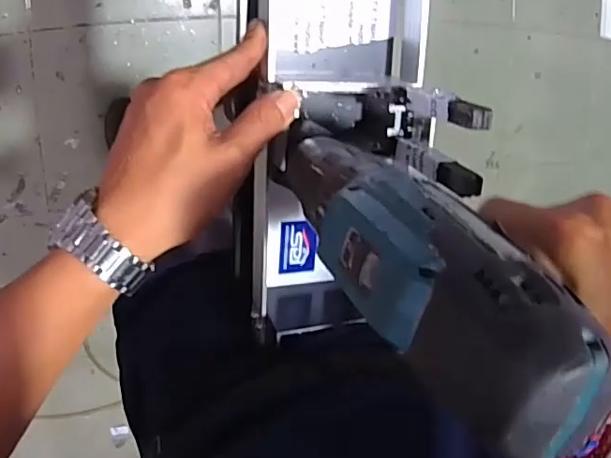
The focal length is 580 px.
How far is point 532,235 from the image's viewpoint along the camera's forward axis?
8.70 inches

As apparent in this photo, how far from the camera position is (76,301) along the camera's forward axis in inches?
10.61

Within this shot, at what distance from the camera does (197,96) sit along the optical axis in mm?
287

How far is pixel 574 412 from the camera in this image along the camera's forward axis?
147 millimetres

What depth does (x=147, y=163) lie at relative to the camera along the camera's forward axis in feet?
0.913

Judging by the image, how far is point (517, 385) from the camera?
0.474 ft

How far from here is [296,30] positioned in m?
0.371

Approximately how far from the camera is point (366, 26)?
38.6 cm

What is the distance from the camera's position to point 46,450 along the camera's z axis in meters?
1.442
